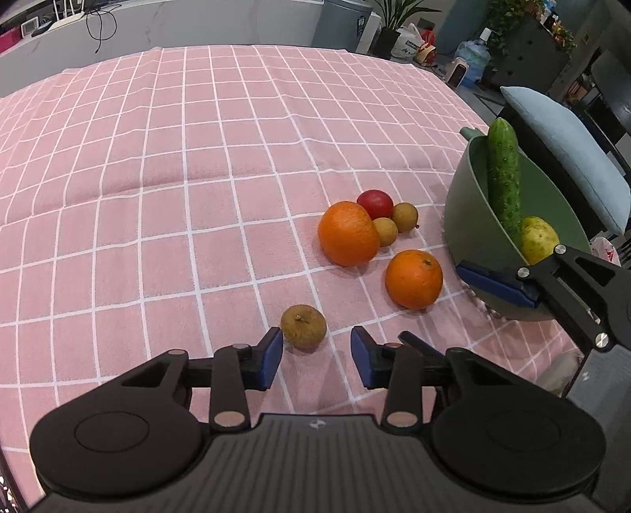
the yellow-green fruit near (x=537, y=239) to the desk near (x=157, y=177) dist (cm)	36.2
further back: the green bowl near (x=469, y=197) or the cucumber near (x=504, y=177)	cucumber
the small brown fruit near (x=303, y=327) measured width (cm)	2.8
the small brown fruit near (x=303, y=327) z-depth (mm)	164
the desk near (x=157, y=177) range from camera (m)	0.215
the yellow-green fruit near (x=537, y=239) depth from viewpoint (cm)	23.4
